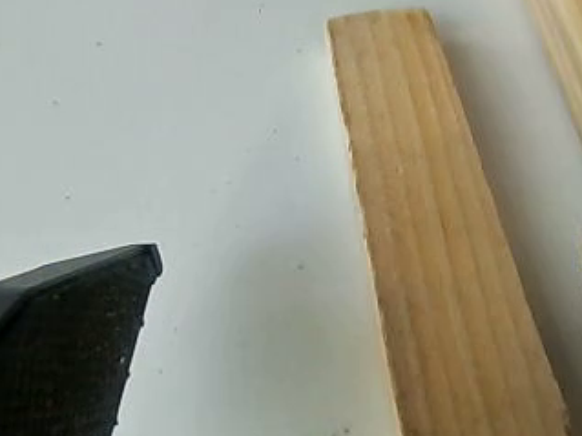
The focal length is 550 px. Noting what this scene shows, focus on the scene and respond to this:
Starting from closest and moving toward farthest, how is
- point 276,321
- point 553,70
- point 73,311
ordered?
point 73,311, point 276,321, point 553,70

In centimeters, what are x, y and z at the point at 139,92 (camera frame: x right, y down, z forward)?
(-3.5, -2.9, 13.4)

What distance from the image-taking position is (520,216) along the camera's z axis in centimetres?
10.8

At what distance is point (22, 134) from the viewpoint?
13.2 cm

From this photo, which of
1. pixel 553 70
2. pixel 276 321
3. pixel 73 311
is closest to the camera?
pixel 73 311

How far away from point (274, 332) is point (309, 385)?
0.01 metres

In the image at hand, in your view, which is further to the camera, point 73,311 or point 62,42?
point 62,42

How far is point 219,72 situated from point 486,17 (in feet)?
0.22

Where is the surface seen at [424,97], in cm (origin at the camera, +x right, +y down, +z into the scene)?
(2.9, -2.6, 11.8)

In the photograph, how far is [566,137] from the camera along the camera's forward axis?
117 mm

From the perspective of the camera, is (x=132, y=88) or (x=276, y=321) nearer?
(x=276, y=321)

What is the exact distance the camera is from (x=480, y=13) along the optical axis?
0.14 m

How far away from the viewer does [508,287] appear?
0.09 metres

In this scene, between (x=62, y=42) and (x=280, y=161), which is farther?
(x=62, y=42)

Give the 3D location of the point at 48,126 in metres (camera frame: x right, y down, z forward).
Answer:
(-0.054, -0.020, 0.132)

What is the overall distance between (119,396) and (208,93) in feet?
0.22

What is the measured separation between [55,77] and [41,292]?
0.276 feet

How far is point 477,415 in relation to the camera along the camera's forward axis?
0.08 m

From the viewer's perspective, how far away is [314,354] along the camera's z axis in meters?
0.09

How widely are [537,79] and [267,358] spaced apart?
0.09 metres

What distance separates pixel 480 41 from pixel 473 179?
4.6 cm

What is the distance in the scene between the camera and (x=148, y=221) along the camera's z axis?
0.12 metres

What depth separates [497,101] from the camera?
12.2cm
